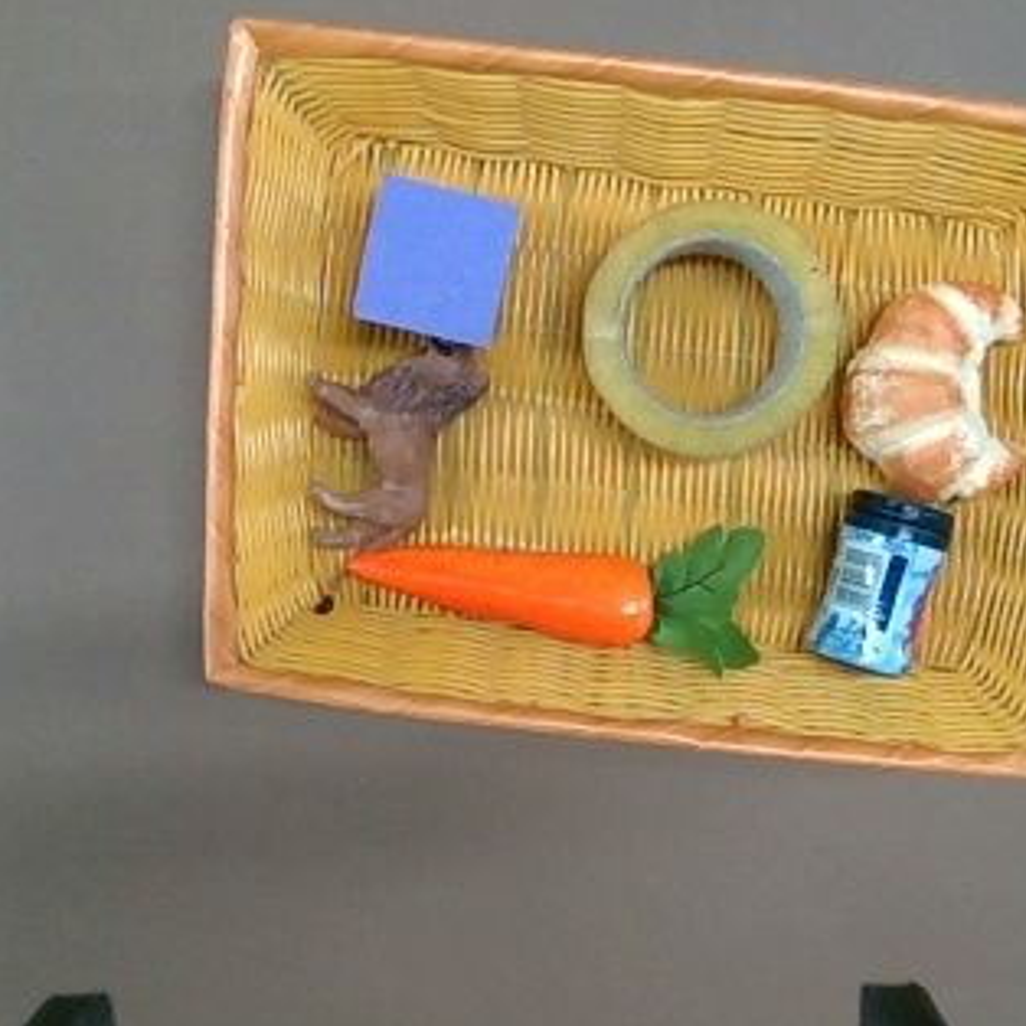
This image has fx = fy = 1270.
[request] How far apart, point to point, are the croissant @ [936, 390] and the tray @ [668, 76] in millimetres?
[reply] 177 millimetres
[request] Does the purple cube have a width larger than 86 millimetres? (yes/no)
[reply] no
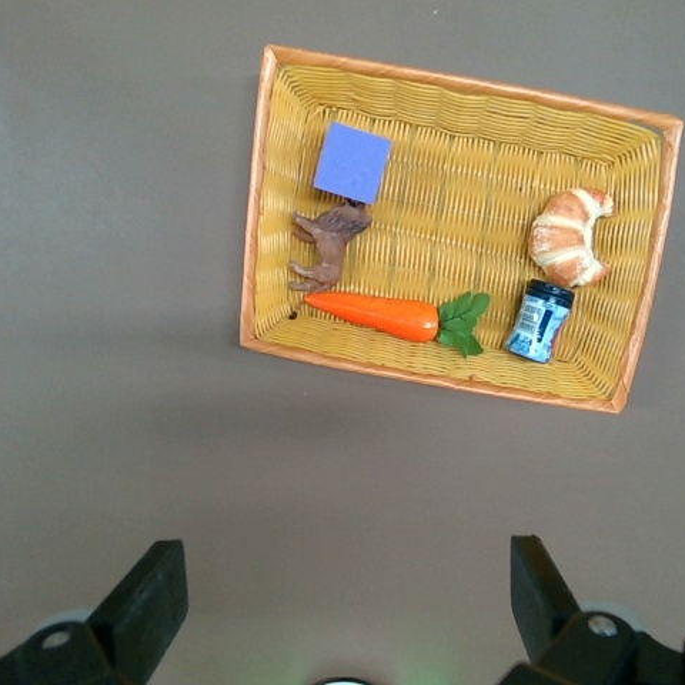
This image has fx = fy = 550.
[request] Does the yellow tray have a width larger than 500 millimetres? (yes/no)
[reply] no
